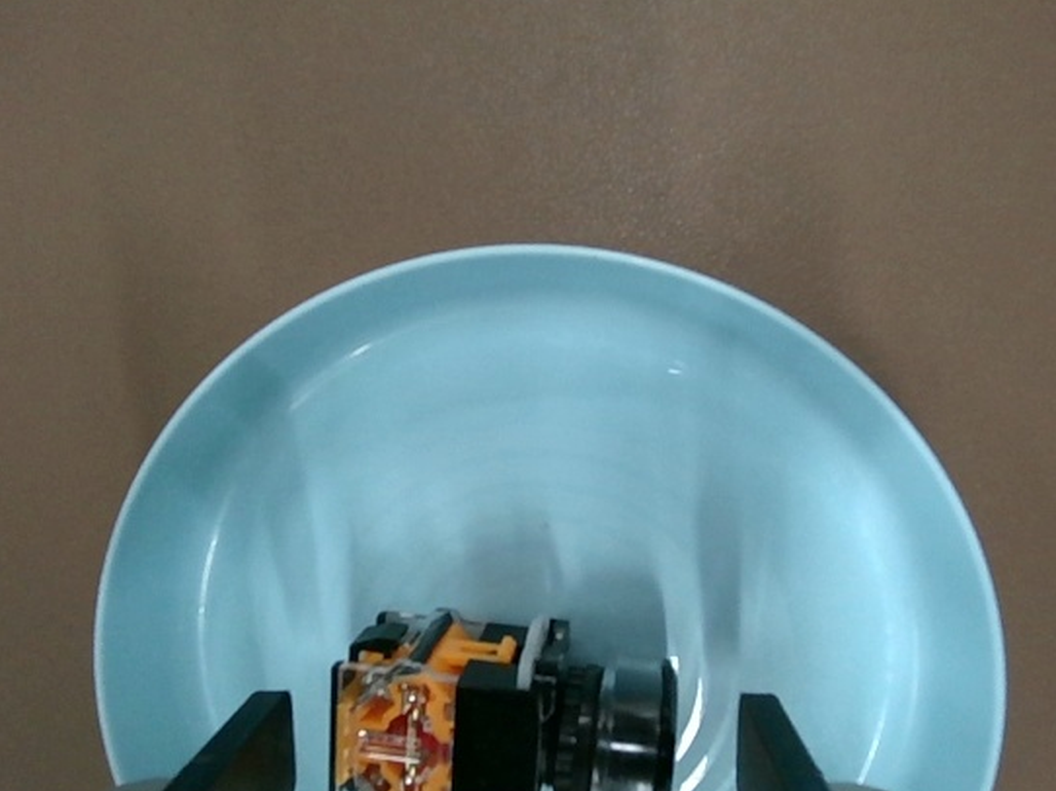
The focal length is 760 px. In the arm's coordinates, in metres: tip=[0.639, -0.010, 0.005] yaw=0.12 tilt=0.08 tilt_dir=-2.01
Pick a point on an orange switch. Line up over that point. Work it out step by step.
Orange switch: at (499, 737)
Going straight down, the gripper lands at: (515, 734)
Error right in the image ≈ -0.001 m
Error up in the image ≈ 0.009 m
Image right, in the arm's axes = (cos(yaw), sin(yaw)) = (cos(0.12), sin(0.12)) = (0.993, 0.120)
Image up, in the arm's axes = (-sin(yaw), cos(yaw)) = (-0.120, 0.993)
Move = error right × image right + error up × image up = -0.001 × (0.993, 0.120) + 0.009 × (-0.120, 0.993) = (-0.002, 0.009) m
Target = tip + move = (0.639, -0.010) + (-0.002, 0.009) = (0.637, -0.001) m
Distance to move = √((-0.002)² + 0.009²) = 0.009 m
Lined up to begin with (within 0.02 m)? 0.009 < 0.02, so yes
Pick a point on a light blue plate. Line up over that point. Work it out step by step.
Light blue plate: at (519, 402)
Going straight down, the gripper lands at: (515, 734)
Error right in the image ≈ 0.001 m
Error up in the image ≈ 0.071 m
Image right, in the arm's axes = (cos(yaw), sin(yaw)) = (cos(0.12), sin(0.12)) = (0.993, 0.120)
Image up, in the arm's axes = (-sin(yaw), cos(yaw)) = (-0.120, 0.993)
Move = error right × image right + error up × image up = 0.001 × (0.993, 0.120) + 0.071 × (-0.120, 0.993) = (-0.008, 0.071) m
Target = tip + move = (0.639, -0.010) + (-0.008, 0.071) = (0.631, 0.061) m
Distance to move = √((-0.008)² + 0.071²) = 0.071 m
Lined up to begin with (within 0.02 m)? 0.071 ≥ 0.02, so no
